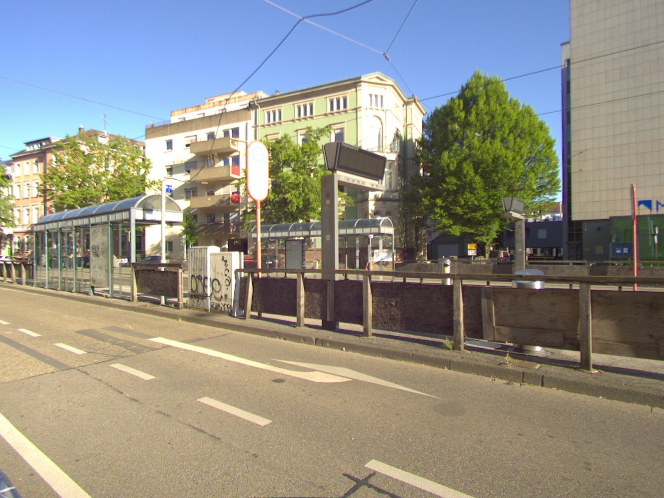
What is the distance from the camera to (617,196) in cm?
3355

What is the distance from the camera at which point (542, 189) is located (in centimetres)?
3280

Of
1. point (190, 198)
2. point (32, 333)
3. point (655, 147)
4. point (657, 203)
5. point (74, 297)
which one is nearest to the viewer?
point (32, 333)

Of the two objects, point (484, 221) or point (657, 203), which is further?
point (484, 221)

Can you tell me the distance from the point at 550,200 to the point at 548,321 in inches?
1323

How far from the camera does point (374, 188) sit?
824cm

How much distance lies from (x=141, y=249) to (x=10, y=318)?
54.0 m

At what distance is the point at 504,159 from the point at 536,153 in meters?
10.7

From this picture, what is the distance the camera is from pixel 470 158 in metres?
29.9

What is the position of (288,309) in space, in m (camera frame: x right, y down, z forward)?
(-0.82, 1.10, 7.63)

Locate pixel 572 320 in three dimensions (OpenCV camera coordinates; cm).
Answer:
(273, 79, 493)

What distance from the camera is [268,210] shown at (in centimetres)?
3365

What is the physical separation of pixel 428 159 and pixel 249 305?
27.9 meters

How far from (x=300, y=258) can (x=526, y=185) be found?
2230cm

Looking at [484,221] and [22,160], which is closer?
[484,221]

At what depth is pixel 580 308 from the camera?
16.1ft

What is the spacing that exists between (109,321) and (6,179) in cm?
6627

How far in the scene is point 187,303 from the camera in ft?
36.2

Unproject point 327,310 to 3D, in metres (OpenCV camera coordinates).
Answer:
(-0.10, 1.02, 7.09)

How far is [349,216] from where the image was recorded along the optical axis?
36228 mm

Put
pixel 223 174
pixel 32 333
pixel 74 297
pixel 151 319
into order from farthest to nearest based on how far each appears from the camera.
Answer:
pixel 223 174 → pixel 74 297 → pixel 151 319 → pixel 32 333

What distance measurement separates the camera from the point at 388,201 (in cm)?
3510

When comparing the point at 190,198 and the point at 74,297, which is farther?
the point at 190,198
